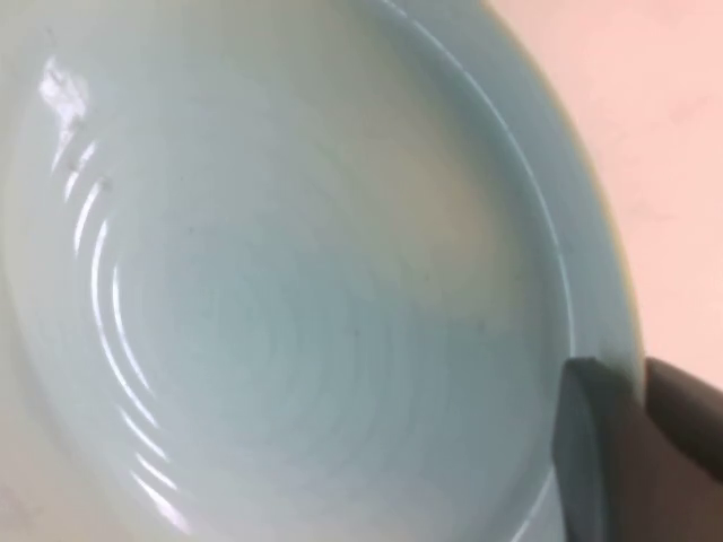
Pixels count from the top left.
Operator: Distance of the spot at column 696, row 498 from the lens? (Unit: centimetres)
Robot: 7.4 centimetres
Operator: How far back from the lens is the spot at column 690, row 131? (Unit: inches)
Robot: 9.4 inches
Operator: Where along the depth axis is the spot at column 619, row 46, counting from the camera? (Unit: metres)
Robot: 0.247 metres
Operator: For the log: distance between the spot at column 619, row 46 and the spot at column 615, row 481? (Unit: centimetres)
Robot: 21.0 centimetres
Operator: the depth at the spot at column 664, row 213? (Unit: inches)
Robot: 9.5 inches
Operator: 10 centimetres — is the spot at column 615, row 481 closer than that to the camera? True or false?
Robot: true
